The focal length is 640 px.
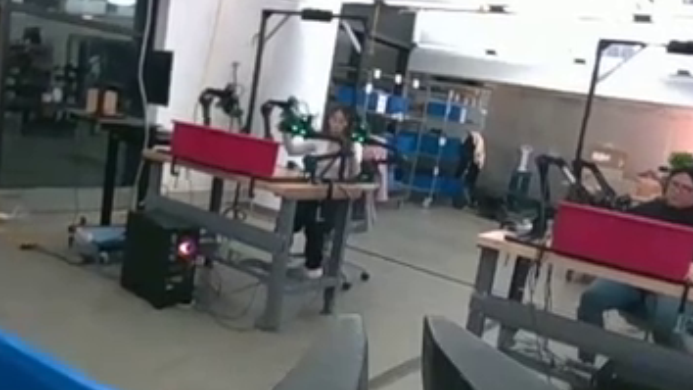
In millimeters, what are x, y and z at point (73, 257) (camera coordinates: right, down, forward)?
(-1869, 432, 4352)

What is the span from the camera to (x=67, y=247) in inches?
177.91

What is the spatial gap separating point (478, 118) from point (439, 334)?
599.9 centimetres

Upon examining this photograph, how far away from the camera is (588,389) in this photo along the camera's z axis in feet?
8.758

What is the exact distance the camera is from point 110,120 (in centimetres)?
455.3

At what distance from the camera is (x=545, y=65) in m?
5.686

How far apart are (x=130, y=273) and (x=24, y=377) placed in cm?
343.8

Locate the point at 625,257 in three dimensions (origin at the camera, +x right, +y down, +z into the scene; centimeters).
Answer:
(119.9, 27.1, 272.5)

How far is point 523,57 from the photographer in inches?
226.52

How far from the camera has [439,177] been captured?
5993mm

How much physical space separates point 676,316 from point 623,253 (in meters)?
0.425

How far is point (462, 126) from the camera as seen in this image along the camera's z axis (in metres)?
5.916

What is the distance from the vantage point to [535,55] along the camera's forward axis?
5717 millimetres

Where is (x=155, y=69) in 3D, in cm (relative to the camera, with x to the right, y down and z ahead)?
(-134.6, -87.9, 456.1)

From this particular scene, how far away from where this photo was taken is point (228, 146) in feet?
12.180

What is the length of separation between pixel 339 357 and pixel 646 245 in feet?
9.548

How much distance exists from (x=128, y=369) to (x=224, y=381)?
1.460ft

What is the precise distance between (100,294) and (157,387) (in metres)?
1.197
